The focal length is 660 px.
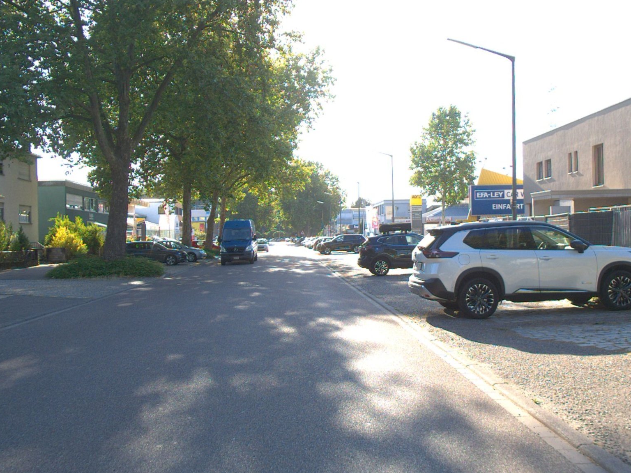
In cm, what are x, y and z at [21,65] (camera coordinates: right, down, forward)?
(-1007, -558, 2257)

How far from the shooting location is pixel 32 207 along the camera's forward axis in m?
52.0

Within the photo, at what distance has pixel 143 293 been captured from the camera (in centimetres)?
1862

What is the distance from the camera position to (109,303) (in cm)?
1559

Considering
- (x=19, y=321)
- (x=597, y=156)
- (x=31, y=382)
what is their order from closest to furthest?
(x=31, y=382), (x=19, y=321), (x=597, y=156)

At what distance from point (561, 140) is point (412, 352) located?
3879 centimetres

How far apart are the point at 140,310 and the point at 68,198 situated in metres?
50.7

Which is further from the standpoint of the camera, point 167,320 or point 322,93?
point 322,93

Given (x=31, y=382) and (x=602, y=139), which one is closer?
(x=31, y=382)

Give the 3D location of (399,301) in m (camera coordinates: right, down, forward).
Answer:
(1.88, 1.39, 14.83)

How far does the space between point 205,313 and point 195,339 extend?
10.9 ft

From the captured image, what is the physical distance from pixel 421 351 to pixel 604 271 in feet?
20.0

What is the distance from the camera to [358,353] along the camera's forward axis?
8325 millimetres

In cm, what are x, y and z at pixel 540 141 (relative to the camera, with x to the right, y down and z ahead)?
(1585, -639, 4682)

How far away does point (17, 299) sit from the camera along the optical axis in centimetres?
1657

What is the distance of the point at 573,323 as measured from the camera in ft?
33.7

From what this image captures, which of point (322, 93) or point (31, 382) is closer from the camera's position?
point (31, 382)

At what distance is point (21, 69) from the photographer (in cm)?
2167

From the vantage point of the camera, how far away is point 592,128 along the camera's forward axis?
38986mm

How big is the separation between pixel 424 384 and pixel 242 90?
22191 mm

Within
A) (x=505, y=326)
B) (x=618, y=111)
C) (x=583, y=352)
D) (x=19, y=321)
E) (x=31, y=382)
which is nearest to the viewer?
(x=31, y=382)

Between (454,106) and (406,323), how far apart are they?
63538 mm

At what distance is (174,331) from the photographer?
9897 mm
